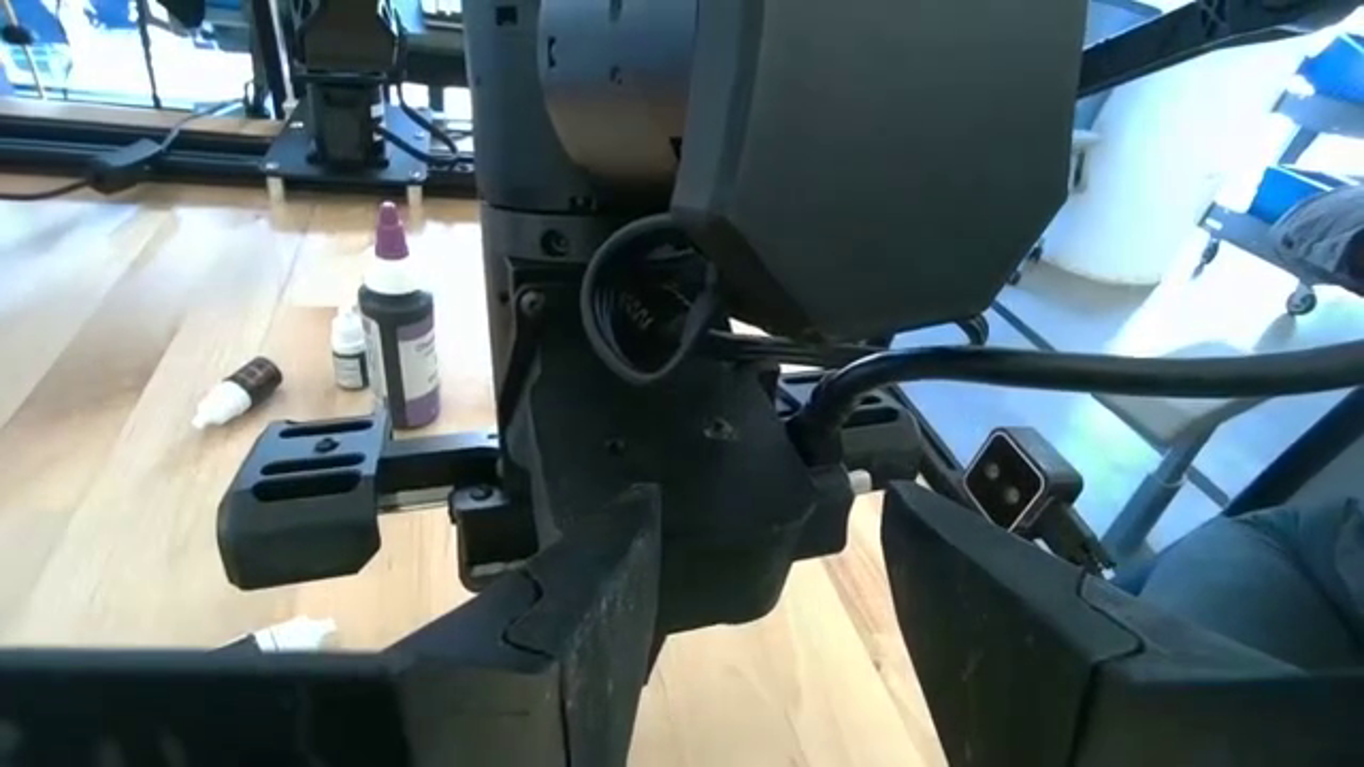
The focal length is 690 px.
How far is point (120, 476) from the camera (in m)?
0.313
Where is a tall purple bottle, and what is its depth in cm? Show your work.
Position in the image: (395, 301)
Edges: (363, 320), (430, 310)
Apparent size = sqrt((430 - 363)^2 + (320 - 310)^2) = 68 px
True size ≈ 3.1 cm
Depth = focal length * true size / apparent size = 690 * 3.1 / 68 = 31.5 cm
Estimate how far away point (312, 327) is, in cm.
43.2
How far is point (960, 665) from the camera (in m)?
0.077
